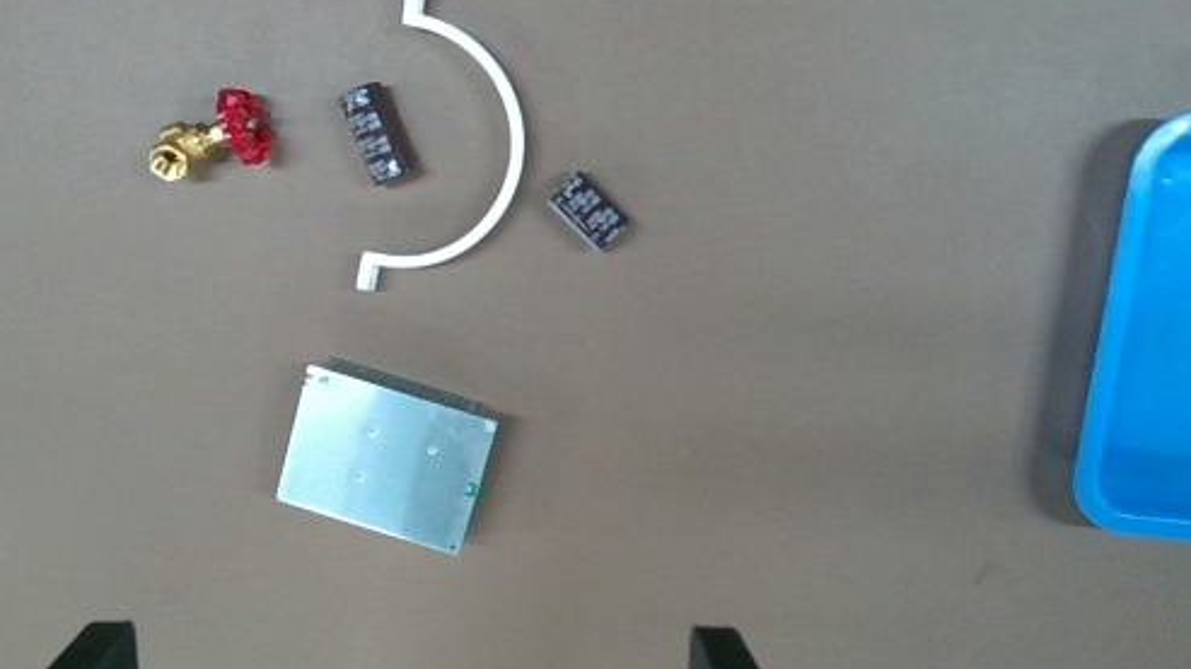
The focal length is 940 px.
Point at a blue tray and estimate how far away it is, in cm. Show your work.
Location: (1158, 433)
Opposite edges: (1155, 131), (1155, 534)
Size in pixels = 534 - 131 = 403 px
Real size ~ 25.1 cm
Distance = focal length * real size / size in pixels = 940 * 25.1 / 403 = 58.5 cm
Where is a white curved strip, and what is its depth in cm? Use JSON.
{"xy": [411, 18], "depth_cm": 59.0}
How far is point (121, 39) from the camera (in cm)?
63.0
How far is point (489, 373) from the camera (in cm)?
64.3
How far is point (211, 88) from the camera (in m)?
0.629
